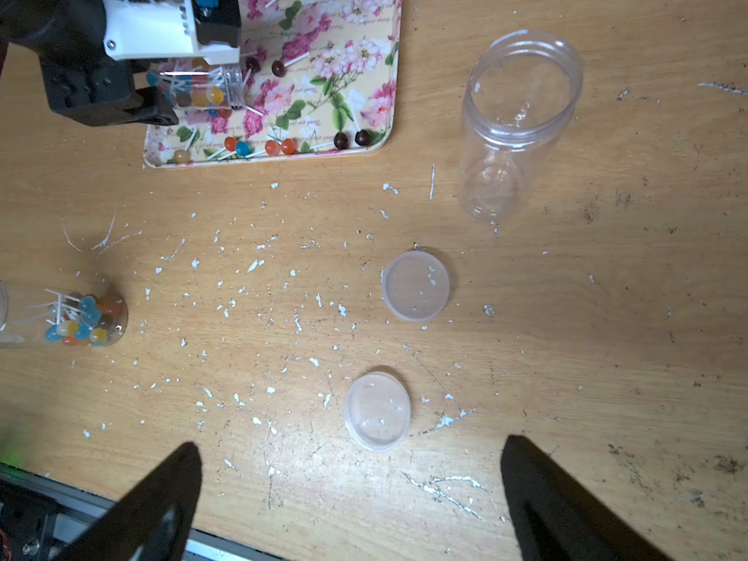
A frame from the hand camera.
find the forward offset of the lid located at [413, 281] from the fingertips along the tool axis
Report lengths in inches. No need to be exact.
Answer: 7 inches forward.
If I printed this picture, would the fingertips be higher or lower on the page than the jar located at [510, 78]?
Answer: In the picture, the fingertips appear lower than the jar located at [510, 78].
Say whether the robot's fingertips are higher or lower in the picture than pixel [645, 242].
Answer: In the picture, the robot's fingertips appear lower than pixel [645, 242].
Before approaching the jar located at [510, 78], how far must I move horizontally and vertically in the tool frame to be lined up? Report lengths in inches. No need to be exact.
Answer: Shift 3 inches right and 4 inches up.
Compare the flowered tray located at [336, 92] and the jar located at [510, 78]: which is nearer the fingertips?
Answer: Should be the jar.
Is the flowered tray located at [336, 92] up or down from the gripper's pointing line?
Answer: It's up in the gripper's frame.
